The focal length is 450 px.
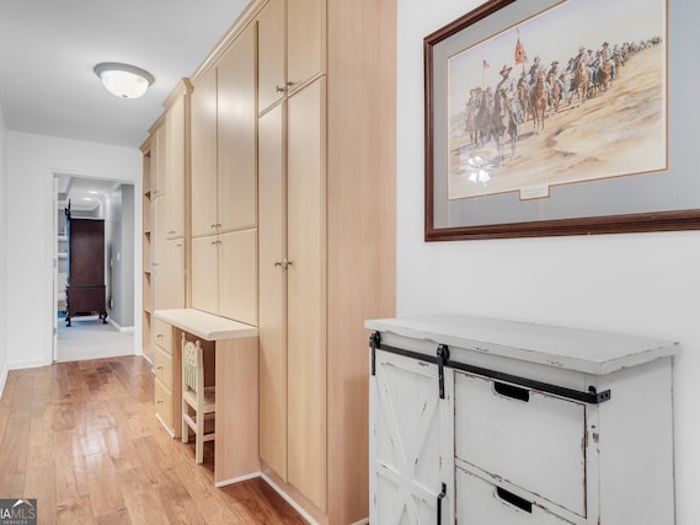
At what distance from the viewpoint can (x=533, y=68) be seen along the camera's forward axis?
1444 millimetres

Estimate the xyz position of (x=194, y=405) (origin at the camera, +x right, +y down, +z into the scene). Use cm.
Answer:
(-90, 83, 260)

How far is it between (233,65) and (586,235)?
220 centimetres

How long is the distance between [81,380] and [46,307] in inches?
48.2

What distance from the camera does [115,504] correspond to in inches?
83.2

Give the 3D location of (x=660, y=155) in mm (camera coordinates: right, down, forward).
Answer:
(795, -274, 1142)

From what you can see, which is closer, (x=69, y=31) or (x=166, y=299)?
(x=69, y=31)

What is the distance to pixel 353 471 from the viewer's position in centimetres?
191

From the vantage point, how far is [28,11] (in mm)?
2543

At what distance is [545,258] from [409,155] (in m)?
0.79

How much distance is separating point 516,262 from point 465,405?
1.82 feet

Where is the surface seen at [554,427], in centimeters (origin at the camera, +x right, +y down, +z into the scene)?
(45, 37, 99)

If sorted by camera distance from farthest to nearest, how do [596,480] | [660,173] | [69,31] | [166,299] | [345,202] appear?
[166,299] > [69,31] > [345,202] > [660,173] > [596,480]

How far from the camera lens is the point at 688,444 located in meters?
1.10

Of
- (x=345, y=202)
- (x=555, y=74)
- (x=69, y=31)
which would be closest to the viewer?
(x=555, y=74)

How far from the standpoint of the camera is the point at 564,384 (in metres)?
0.97

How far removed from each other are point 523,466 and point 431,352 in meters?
0.39

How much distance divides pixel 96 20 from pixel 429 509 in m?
3.04

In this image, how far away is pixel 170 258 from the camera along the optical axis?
3.77m

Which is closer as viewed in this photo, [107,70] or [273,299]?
[273,299]

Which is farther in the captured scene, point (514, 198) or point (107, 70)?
point (107, 70)

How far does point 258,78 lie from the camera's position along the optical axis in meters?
2.36

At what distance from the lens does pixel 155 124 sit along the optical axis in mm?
4360
